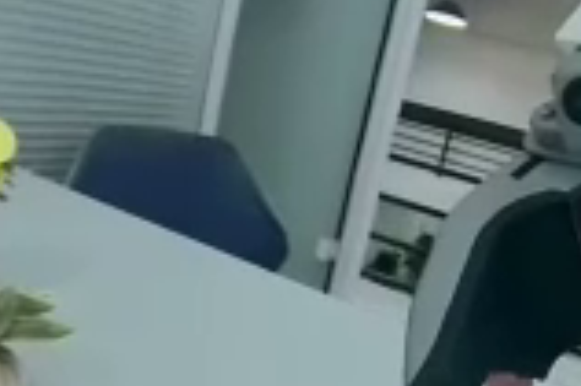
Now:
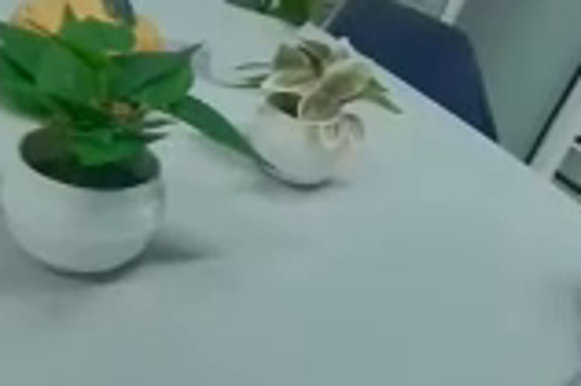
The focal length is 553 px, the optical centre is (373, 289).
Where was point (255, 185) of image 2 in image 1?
out of view
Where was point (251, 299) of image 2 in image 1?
out of view
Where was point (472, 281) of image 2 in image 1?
out of view
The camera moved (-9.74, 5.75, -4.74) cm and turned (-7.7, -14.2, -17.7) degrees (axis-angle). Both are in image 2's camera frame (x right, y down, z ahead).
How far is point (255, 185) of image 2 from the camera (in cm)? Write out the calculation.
Match in image 1: out of view, so can't triangulate
Depth by eye ≈ 32.2 cm
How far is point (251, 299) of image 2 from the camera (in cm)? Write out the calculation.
Match in image 1: out of view, so can't triangulate
Depth by eye ≈ 23.6 cm
